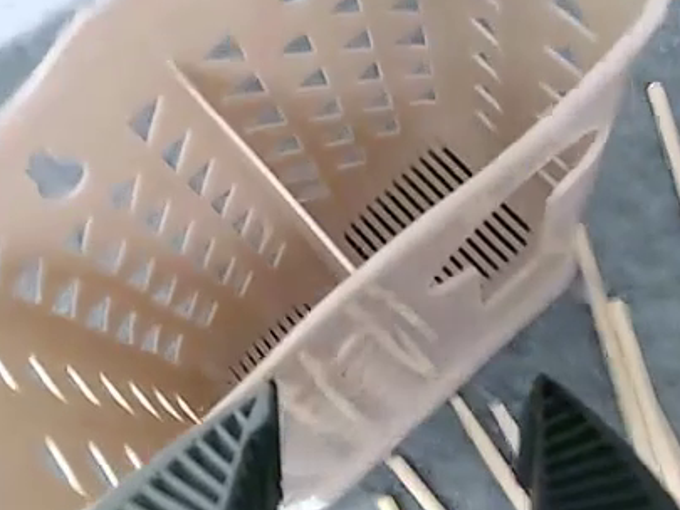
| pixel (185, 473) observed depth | 0.101 metres. |
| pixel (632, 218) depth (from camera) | 0.265 metres. |
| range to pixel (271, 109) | 0.233 metres. |
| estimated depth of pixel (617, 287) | 0.261 metres. |
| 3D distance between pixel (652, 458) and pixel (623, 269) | 0.065 metres. |
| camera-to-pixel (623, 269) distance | 0.262 metres. |
